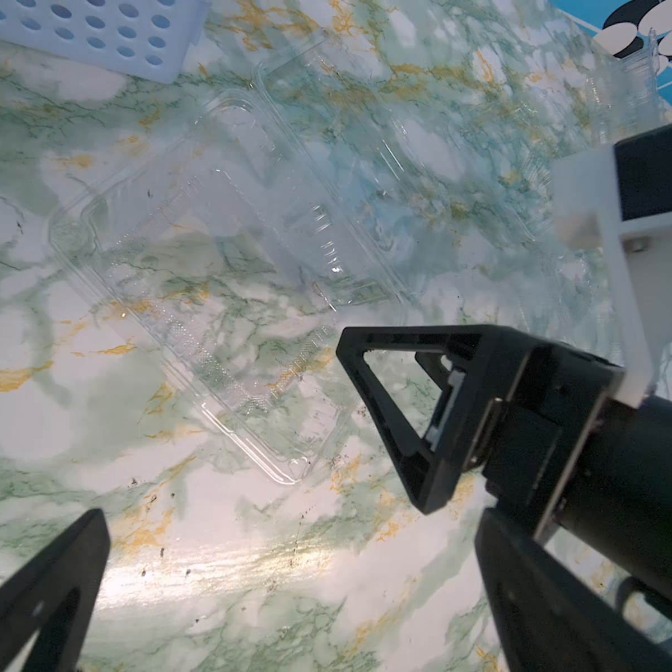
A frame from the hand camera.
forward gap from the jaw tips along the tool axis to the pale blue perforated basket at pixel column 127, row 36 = 7.0 in
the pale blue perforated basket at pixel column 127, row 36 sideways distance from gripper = Left by 3.3 in
